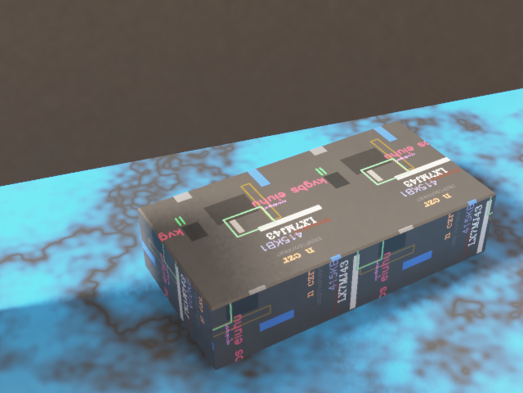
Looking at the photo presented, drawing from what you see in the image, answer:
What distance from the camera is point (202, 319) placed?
291 mm

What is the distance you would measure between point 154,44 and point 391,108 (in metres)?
0.24

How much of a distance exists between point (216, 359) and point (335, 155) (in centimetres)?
10.9

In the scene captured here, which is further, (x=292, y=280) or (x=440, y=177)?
(x=440, y=177)

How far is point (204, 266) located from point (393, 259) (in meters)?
0.08

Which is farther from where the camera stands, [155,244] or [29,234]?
[29,234]

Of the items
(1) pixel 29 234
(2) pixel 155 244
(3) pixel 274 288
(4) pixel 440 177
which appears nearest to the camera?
(3) pixel 274 288

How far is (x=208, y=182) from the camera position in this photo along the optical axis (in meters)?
0.39

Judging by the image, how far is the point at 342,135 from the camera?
425mm

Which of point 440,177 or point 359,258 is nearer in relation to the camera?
point 359,258

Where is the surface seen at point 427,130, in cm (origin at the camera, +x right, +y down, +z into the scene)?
(9.0, -3.6, 42.8)

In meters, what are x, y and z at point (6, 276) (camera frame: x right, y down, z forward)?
(-0.110, 0.034, 0.341)

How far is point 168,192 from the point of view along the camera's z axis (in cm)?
38.6

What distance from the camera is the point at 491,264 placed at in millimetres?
343

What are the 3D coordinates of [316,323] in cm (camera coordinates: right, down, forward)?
(2.2, 5.0, 31.4)

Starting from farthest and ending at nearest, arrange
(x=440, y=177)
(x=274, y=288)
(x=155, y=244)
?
(x=440, y=177) > (x=155, y=244) > (x=274, y=288)

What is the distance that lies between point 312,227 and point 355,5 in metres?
0.40

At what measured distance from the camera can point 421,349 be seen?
1.000ft

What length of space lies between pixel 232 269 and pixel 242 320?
0.02 m

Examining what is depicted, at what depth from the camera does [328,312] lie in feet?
1.03

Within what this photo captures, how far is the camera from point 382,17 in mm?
688

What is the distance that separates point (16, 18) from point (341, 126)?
0.29 m

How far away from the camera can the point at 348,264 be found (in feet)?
1.00
